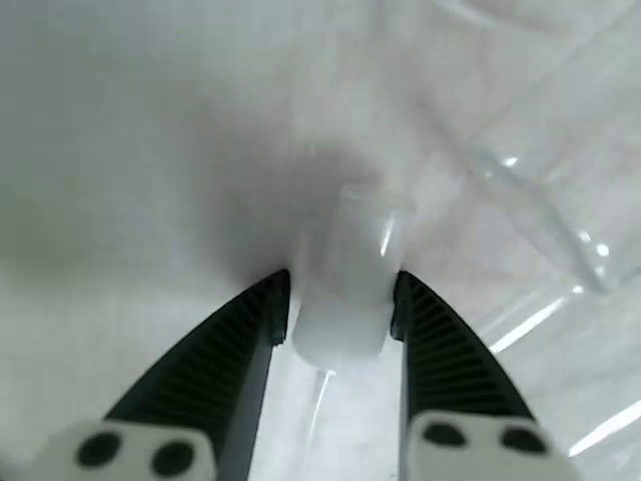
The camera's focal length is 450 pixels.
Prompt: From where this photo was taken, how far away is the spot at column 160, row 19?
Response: Roughly 108 mm

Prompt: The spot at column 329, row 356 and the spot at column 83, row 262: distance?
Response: Roughly 77 mm

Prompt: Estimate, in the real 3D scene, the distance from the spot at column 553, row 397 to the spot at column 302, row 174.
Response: Roughly 125 mm

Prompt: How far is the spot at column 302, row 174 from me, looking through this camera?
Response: Roughly 127 mm

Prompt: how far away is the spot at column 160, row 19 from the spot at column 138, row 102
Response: Roughly 21 mm

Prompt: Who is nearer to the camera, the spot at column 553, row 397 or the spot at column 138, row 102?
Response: The spot at column 138, row 102

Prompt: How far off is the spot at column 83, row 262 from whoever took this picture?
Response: Roughly 132 mm

